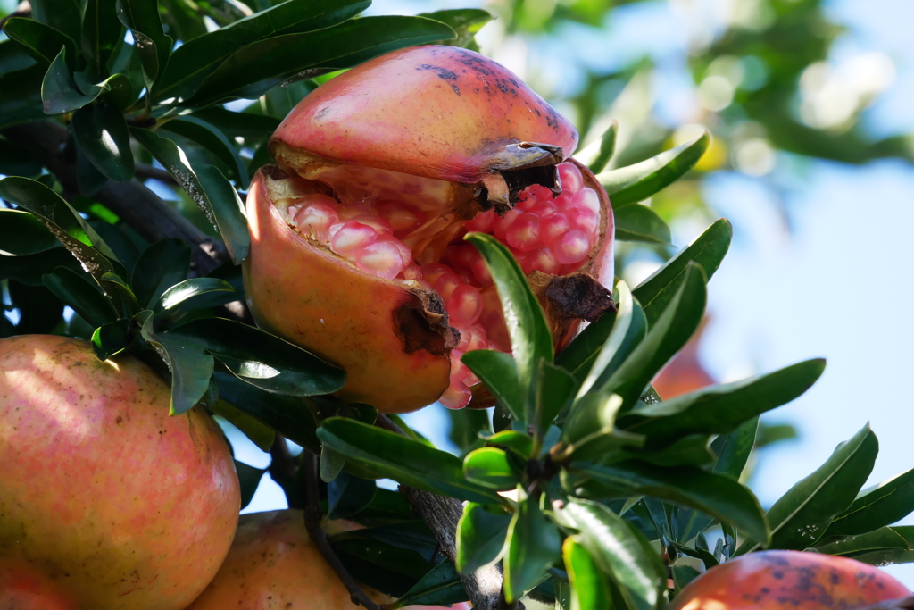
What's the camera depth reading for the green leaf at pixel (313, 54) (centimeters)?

34.1 cm.

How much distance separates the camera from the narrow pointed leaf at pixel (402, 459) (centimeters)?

26.8 cm.

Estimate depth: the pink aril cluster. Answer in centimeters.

34.4 cm.

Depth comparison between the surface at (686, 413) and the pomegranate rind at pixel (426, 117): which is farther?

The pomegranate rind at pixel (426, 117).

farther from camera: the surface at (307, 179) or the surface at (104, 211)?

The surface at (104, 211).

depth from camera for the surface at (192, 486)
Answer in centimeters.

30.1 cm.

